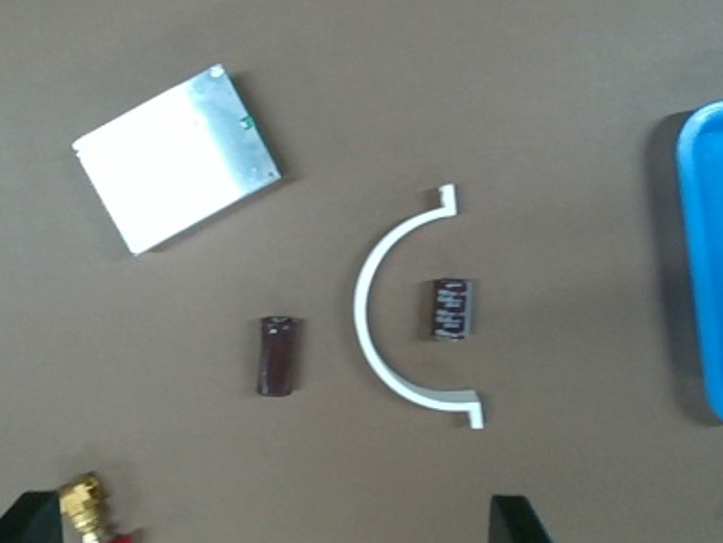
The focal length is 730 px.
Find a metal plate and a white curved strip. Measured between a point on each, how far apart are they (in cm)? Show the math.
Metal plate: at (178, 158), depth: about 55.8 cm
White curved strip: at (446, 401), depth: about 59.1 cm
Offset in the image plane: about 28.6 cm
Depth offset = 59.1 - 55.8 = 3.3 cm
Total distance = sqrt(offset in the image plane^2 + depth offset^2) = sqrt(28.6^2 + 3.3^2) = 28.8 cm
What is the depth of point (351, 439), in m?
0.617
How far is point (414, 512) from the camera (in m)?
0.622
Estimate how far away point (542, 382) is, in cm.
61.1
